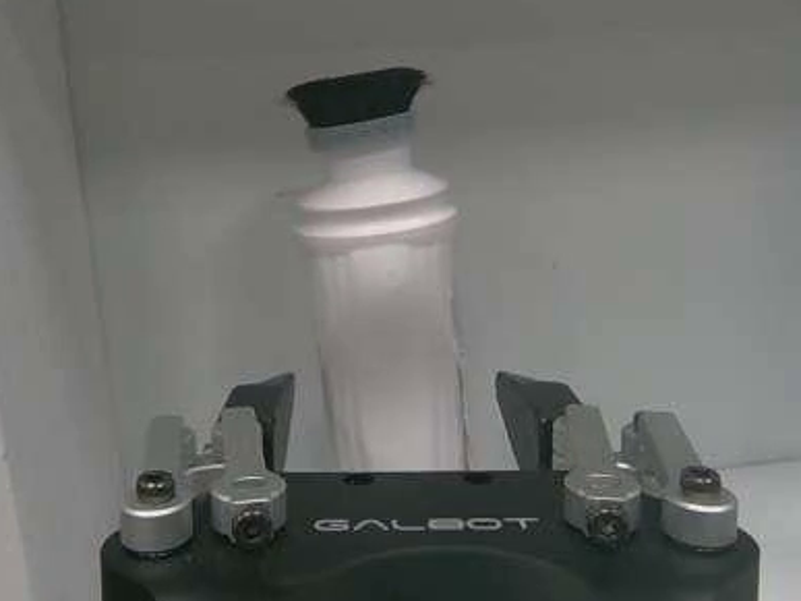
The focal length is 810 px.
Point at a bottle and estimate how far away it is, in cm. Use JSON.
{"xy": [381, 284], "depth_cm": 18.2}
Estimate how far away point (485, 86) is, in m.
0.239
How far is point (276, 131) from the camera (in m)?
0.235
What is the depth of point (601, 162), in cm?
24.7
